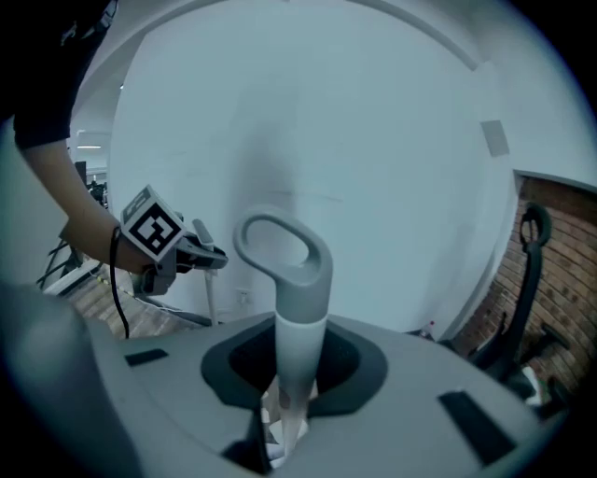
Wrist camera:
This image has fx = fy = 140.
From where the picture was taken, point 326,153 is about 45.5 centimetres away.
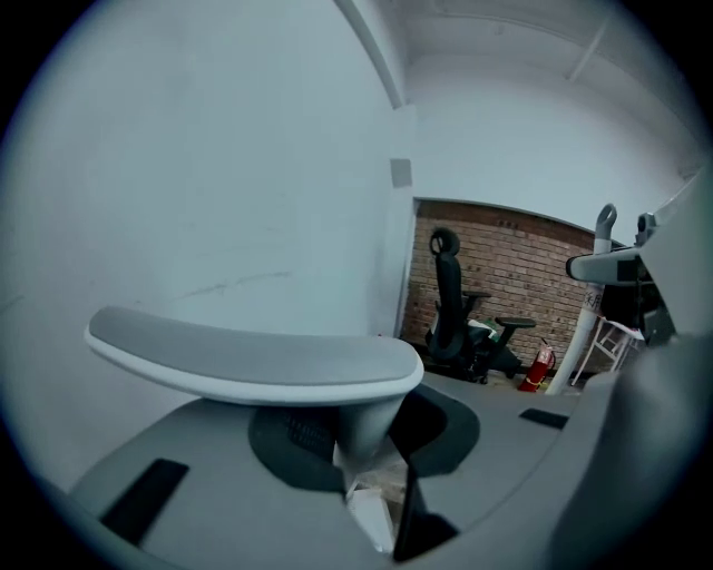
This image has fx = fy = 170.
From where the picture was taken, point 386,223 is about 121.8 centimetres away.
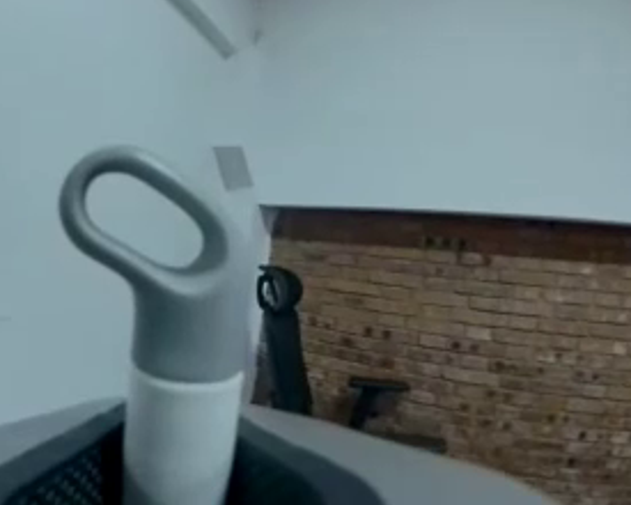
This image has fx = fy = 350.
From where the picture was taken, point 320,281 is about 168.3 centimetres away.
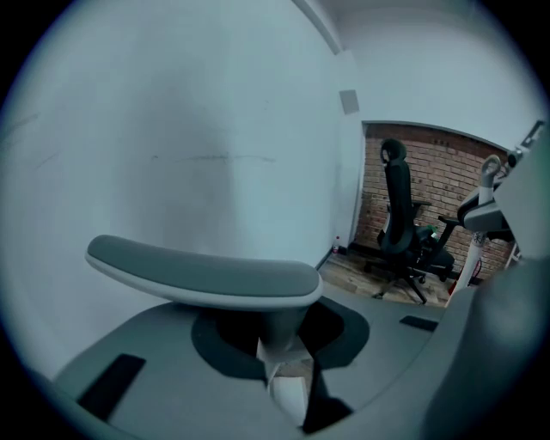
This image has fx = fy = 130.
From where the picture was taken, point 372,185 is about 116.8 centimetres away.
